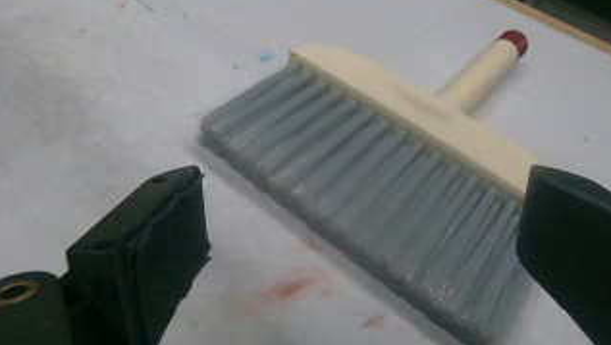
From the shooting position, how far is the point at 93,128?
0.613 ft

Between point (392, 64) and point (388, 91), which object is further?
point (392, 64)

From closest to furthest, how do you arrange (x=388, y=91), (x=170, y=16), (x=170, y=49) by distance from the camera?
(x=388, y=91)
(x=170, y=49)
(x=170, y=16)

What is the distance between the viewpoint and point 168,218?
0.080 metres

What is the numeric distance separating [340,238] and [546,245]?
0.282 feet

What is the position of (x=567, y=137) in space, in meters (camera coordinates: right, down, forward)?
(0.166, -0.022, 0.256)

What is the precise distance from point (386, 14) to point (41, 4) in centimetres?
23.1

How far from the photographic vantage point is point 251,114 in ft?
0.629

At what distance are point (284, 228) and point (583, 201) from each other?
11.2 centimetres

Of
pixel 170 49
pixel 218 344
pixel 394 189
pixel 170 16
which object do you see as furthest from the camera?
pixel 170 16

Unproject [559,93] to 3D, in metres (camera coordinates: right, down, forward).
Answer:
(0.186, -0.058, 0.295)

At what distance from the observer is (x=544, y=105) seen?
0.279 metres

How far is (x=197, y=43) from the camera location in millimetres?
248

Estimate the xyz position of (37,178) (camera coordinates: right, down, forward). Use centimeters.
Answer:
(-10.1, 0.2, 16.4)

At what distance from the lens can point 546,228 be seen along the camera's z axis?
0.086 metres

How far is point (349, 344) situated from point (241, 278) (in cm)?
4.4

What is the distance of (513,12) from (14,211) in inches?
16.43

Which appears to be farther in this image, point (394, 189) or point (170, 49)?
point (170, 49)

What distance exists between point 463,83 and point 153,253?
0.718 ft

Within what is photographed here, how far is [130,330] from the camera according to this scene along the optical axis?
68 millimetres

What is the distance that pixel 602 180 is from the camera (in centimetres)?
23.3

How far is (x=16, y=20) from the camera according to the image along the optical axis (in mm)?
230

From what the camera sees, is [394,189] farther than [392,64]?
No
